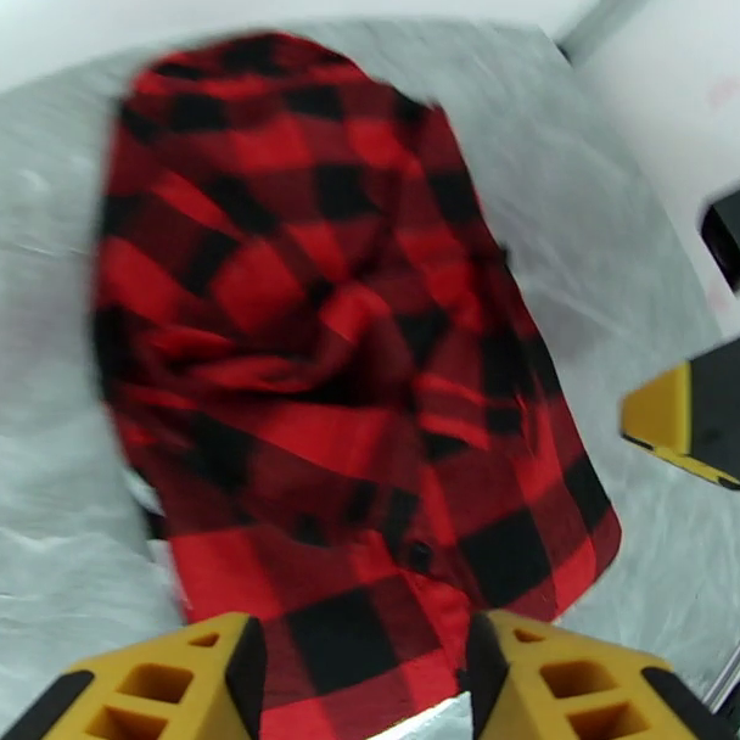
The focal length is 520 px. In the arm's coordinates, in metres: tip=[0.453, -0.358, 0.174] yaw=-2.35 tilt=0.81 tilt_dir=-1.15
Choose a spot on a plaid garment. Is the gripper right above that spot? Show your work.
Plaid garment: pixel (329, 381)
Going straight down, the gripper lands at: (273, 570)
Offset right in the picture ≈ 0.026 m
Offset up in the picture ≈ 0.083 m
Picture right, in the arm's axes = (cos(yaw), sin(yaw)) = (cos(-2.35), sin(-2.35)) = (-0.703, -0.711)
Picture up, in the arm's axes = (-sin(yaw), cos(yaw)) = (0.711, -0.703)
Move = offset right × picture right + offset up × picture up = 0.026 × (-0.703, -0.711) + 0.083 × (0.711, -0.703) = (0.041, -0.077) m
Target = tip + move = (0.453, -0.358) + (0.041, -0.077) = (0.494, -0.435) m
Length of the move = √(0.041² + (-0.077)²) = 0.087 m
Lined up (within 0.02 m)? 0.087 ≥ 0.02, so no
